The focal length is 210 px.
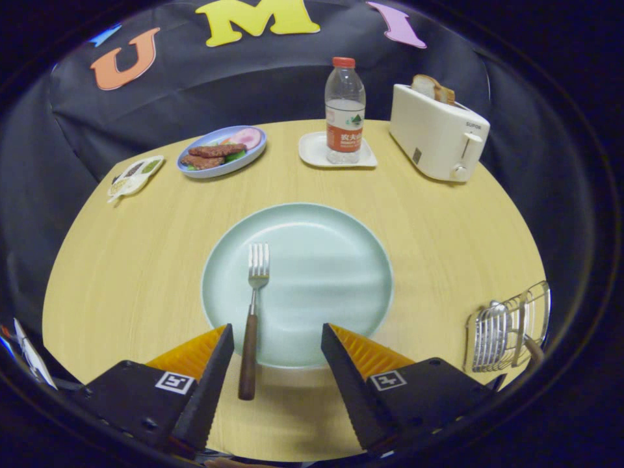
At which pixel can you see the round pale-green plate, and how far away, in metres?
[324,273], 0.236 metres

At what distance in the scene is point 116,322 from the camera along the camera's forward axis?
17.8cm

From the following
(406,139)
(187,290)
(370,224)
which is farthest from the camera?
(406,139)

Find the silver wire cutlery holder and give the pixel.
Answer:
[509, 328]

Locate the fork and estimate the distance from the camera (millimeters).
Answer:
(253, 312), 189 millimeters

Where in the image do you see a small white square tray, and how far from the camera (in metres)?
(314, 153), 0.387 metres

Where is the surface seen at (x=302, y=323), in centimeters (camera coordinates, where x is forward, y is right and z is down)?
(19.9, -0.7, 10.6)

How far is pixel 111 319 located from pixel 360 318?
0.360m

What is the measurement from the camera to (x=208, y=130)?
1.839 feet

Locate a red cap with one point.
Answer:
(344,62)

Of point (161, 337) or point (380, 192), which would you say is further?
point (380, 192)

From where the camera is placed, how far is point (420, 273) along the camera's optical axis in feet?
0.764

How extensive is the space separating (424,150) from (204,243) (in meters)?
0.399

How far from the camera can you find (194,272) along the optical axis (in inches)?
9.51

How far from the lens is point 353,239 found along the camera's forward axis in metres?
0.253

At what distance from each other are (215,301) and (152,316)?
110 mm

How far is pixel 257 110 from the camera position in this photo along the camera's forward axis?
1.764 ft

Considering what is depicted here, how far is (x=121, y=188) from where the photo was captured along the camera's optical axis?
0.348 meters

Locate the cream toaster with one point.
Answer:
[438, 133]

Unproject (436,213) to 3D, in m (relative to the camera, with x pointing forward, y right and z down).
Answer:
(0.294, 0.204, -0.038)

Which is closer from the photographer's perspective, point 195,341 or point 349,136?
point 195,341

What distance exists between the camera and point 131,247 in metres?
0.267

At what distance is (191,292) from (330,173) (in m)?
0.306
